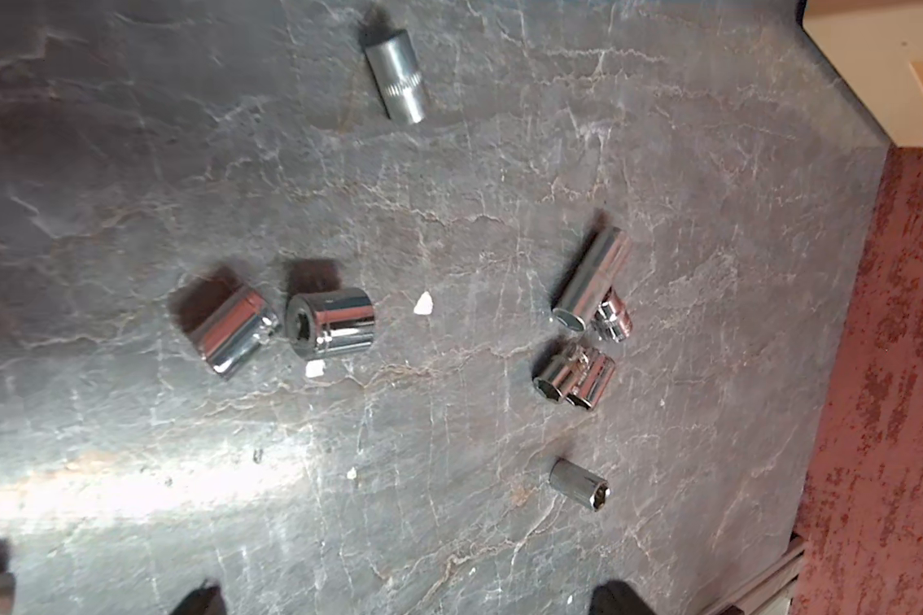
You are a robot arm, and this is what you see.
Question: Cutting the print down the middle and keeping only the right piece, would you still have most of the long silver socket at pixel column 606, row 255?
Answer: Yes

Question: If the short socket at pixel column 390, row 54 slides left in the image, does the sideways gap between it and the long silver socket at pixel column 606, row 255 get smaller?
Answer: No

Question: Cropping away the upper part of the picture bit by bit, which of the long silver socket at pixel column 606, row 255 or the short socket at pixel column 390, row 54 is the last to remain?
Answer: The long silver socket

